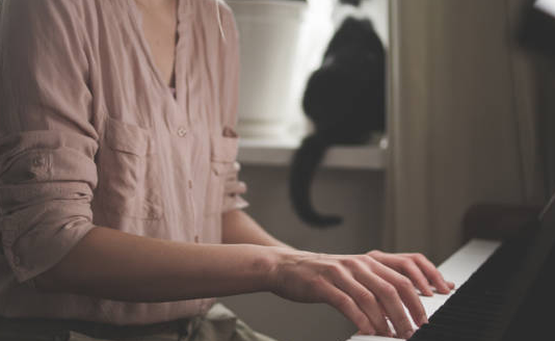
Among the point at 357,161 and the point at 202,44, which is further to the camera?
the point at 357,161

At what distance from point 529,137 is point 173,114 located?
765 millimetres

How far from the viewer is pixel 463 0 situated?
1295 millimetres

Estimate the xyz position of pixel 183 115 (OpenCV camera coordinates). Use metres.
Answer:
(-0.13, -0.08, 0.86)

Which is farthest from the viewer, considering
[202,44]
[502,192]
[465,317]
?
[502,192]

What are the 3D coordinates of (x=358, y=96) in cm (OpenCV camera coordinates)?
(19, -18, 145)

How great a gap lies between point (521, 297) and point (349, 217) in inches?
43.4

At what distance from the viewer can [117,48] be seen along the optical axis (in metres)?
0.78

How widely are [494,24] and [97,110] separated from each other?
2.93 feet

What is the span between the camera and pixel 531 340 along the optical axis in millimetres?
444

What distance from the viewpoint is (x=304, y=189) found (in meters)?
1.45

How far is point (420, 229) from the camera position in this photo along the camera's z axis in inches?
53.2

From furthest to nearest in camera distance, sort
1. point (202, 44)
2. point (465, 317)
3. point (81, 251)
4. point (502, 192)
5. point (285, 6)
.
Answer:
point (285, 6) > point (502, 192) > point (202, 44) > point (81, 251) > point (465, 317)

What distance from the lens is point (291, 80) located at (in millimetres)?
1699

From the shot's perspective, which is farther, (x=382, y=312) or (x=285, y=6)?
(x=285, y=6)

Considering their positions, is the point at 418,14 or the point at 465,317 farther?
the point at 418,14

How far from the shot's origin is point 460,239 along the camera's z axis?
4.34ft

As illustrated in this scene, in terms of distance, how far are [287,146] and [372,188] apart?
255 mm

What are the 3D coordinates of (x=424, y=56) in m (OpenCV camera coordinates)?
(0.32, -0.25, 1.33)

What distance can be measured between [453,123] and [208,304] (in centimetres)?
72

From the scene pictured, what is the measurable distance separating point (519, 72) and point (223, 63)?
0.62 metres

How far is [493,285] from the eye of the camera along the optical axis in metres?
0.64

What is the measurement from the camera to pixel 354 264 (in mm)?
552
